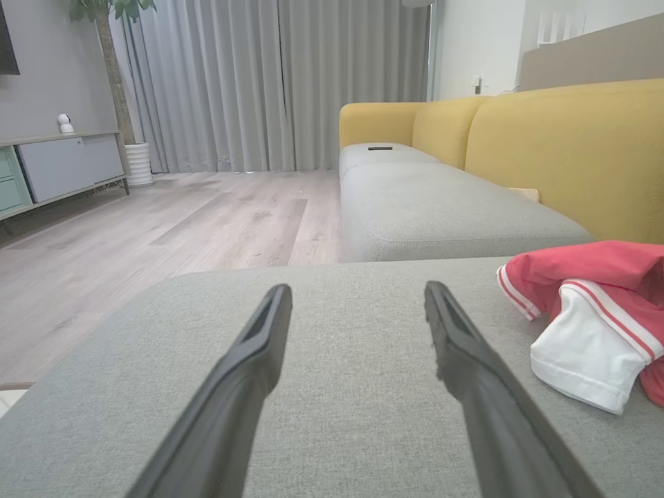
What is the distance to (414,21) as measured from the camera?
3405 mm

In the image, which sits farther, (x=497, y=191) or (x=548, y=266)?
(x=497, y=191)

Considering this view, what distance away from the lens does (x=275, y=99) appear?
3.681 meters

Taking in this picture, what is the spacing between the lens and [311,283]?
1.528 ft

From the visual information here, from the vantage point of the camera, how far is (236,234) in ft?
6.135

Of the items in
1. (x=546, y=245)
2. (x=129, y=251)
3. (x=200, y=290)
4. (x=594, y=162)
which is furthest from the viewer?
(x=129, y=251)

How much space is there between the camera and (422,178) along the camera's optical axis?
3.902 ft

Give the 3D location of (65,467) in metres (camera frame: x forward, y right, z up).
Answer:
(0.236, -0.190, -0.155)

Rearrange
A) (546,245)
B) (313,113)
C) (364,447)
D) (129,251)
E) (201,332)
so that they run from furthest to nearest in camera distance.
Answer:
(313,113) → (129,251) → (546,245) → (201,332) → (364,447)

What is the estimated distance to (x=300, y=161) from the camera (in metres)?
3.915

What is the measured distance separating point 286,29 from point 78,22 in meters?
1.756

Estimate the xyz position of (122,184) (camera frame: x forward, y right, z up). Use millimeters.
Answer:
(3206, -1913, 590)

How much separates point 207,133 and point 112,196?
1.341 m

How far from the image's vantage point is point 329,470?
21.8cm

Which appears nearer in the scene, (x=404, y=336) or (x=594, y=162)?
(x=404, y=336)

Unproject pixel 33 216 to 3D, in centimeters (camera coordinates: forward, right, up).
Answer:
(236.7, -202.5, 22.3)

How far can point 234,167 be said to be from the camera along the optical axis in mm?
3938

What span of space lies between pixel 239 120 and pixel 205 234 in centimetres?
230.0

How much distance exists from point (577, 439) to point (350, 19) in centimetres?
400.7

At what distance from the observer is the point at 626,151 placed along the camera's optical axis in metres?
0.710

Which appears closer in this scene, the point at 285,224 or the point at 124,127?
the point at 285,224

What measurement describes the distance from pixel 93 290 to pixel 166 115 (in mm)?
3035

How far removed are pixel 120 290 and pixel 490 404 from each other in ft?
4.947
